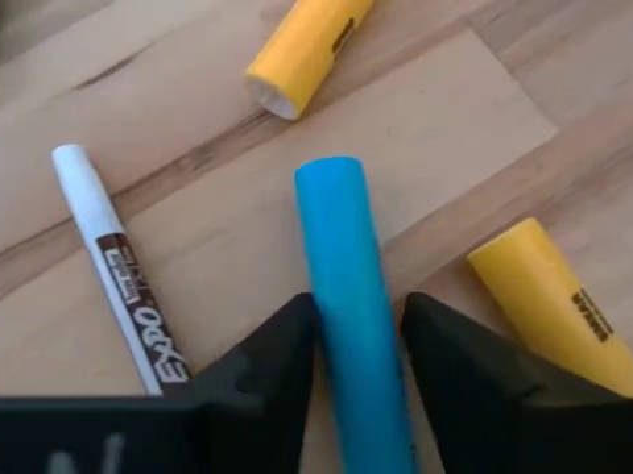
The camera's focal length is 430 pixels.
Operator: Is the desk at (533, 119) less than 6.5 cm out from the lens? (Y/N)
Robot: N.
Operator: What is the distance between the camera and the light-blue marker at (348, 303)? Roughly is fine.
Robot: 9 cm.
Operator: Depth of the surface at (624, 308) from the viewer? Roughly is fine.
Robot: 11 cm.
